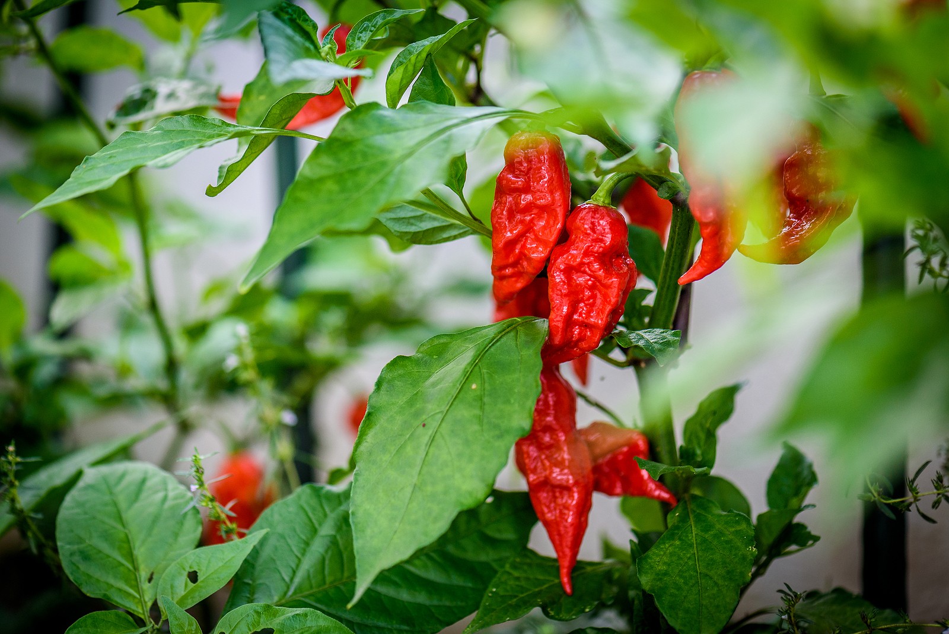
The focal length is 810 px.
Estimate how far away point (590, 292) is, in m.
0.211
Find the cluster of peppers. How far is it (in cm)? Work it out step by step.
Position in the image: (570, 336)
Opposite edges: (540, 135), (570, 590)
Apparent size = √((570 - 540)² + (590 - 135)²) = 456 px
Physical size ≈ 12.4 cm
Depth = focal length × physical size / apparent size = 810 × 12.4 / 456 = 22.0 cm
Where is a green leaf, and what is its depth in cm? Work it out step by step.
Position in the image: (149, 153)
Opposite edges: (26, 214), (295, 132)
Apparent size = √((295 - 26)² + (214 - 132)²) = 281 px
Physical size ≈ 7.0 cm
Depth = focal length × physical size / apparent size = 810 × 7.0 / 281 = 20.2 cm
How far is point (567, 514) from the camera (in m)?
0.237
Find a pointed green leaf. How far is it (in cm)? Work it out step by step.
Position in the image: (439, 436)
Opposite edges: (356, 597), (521, 318)
Apparent size = √((521 - 356)² + (597 - 318)²) = 324 px
Physical size ≈ 7.9 cm
Depth = focal length × physical size / apparent size = 810 × 7.9 / 324 = 19.8 cm
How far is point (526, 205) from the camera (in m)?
0.220
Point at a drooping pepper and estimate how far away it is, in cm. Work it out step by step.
Position in the image: (558, 471)
Opposite edges: (547, 364), (569, 592)
Apparent size = √((569 - 547)² + (592 - 364)²) = 229 px
Physical size ≈ 6.8 cm
Depth = focal length × physical size / apparent size = 810 × 6.8 / 229 = 24.1 cm
